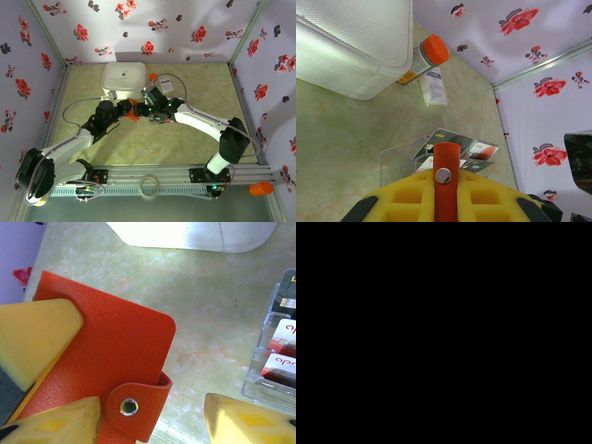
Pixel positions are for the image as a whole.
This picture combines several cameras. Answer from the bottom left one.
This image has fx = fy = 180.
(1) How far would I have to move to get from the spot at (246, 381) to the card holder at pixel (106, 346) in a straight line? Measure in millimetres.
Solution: 194 mm
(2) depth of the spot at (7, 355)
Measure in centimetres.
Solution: 6.3 cm
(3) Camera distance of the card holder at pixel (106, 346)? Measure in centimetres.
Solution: 9.0 cm
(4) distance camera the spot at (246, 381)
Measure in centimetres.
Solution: 21.6 cm
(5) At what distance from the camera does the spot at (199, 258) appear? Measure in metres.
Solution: 0.265 m
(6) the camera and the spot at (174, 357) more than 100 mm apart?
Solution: Yes
